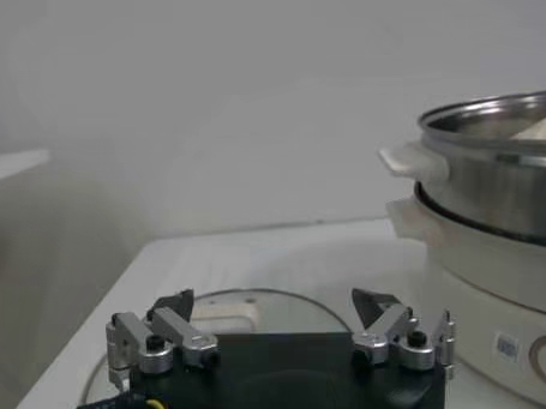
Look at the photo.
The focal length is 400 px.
What's the depth of pixel (21, 211) in this frame? Tell me briefly. -> Its depth is about 754 millimetres.
Can you estimate how far pixel (148, 148) is from pixel (21, 211)? Tell me briefly. -> Best guess: 300 millimetres.
From this vantage point, how far off is pixel (341, 310)? Tell me briefly. -> That's 482 millimetres.
what is distance of pixel (190, 132) to the camera
Tell me briefly. -> About 697 millimetres.
Estimate the true distance between pixel (293, 12) and pixel (341, 310). Tell me briefly. -> About 463 millimetres.
